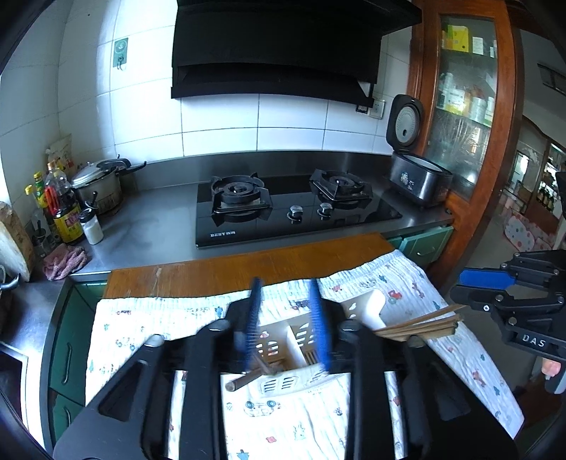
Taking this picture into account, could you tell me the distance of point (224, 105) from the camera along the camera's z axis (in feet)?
2.54

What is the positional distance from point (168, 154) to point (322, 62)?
2.483ft

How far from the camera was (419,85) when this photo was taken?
86.2 cm

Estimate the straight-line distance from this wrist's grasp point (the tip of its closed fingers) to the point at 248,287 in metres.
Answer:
0.34

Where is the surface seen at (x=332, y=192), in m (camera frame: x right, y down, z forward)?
(0.180, -0.141, 0.823)

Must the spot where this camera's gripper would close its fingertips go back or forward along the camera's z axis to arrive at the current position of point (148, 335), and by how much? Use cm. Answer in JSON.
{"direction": "forward", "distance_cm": 17.9}

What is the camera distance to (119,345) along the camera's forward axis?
27.4 cm

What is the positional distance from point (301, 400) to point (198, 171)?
0.90 m

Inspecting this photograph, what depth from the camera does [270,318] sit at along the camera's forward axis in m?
0.38

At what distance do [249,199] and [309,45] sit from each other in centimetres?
67.4

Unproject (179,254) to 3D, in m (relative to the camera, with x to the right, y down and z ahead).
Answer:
(-0.279, 0.068, 0.521)

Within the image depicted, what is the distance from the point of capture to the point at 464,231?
81.2 centimetres

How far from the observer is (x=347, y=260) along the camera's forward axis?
1.760ft

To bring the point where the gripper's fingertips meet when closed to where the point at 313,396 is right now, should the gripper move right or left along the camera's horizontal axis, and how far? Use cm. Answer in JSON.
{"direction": "right", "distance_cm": 4.2}

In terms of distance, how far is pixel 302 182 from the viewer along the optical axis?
958 millimetres

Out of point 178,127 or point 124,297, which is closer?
point 124,297

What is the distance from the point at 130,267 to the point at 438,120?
4.886 feet

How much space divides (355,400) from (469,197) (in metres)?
1.15

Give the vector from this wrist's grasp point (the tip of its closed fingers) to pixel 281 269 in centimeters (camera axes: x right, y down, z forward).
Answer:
(-1.0, 5.9, 36.6)

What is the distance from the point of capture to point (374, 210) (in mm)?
805

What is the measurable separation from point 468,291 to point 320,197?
746mm

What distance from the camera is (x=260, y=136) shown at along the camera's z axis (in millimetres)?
903

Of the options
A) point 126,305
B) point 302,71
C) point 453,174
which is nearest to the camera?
point 126,305

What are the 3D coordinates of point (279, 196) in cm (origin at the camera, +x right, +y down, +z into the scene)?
(-2.4, -12.1, 82.7)

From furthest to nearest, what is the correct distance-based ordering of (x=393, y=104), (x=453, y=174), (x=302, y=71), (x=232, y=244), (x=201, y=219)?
1. (x=453, y=174)
2. (x=393, y=104)
3. (x=302, y=71)
4. (x=201, y=219)
5. (x=232, y=244)

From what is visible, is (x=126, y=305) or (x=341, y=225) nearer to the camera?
(x=126, y=305)

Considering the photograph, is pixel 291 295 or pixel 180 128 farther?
pixel 180 128
